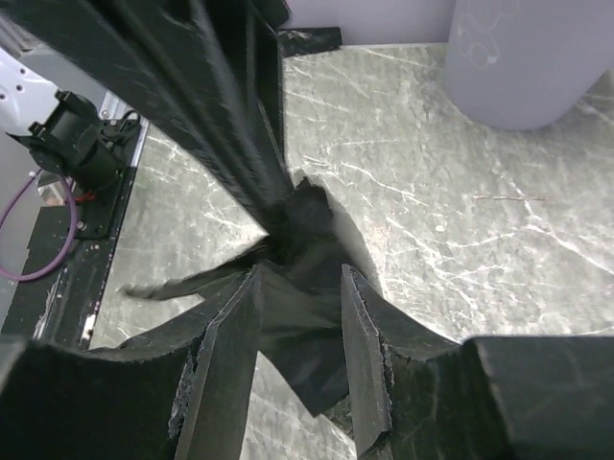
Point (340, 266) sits 0.15 metres from the camera.
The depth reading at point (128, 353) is 0.06 metres.
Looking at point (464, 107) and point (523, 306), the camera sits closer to point (523, 306).
